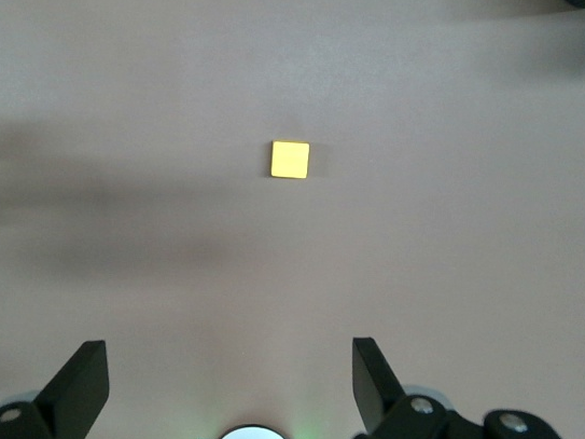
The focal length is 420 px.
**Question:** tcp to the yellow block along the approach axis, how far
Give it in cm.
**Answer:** Approx. 43.8 cm.

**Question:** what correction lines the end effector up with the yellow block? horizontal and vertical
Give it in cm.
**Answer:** Right by 6.1 cm; up by 6.6 cm.

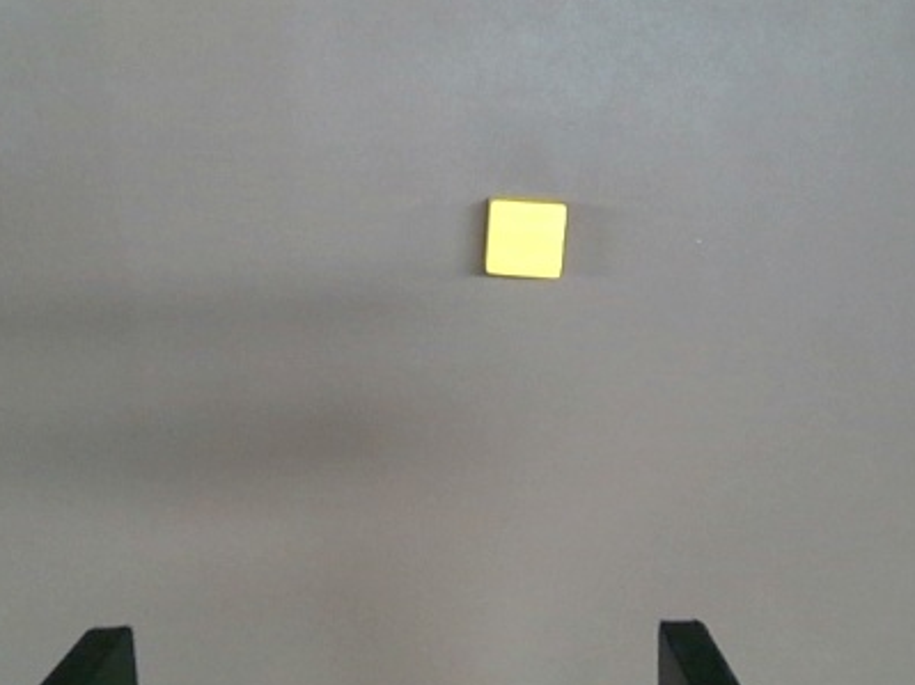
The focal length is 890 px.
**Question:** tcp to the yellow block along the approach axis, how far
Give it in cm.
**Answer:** Approx. 43.8 cm.

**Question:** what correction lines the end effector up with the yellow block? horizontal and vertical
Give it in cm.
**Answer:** Right by 6.1 cm; up by 6.9 cm.

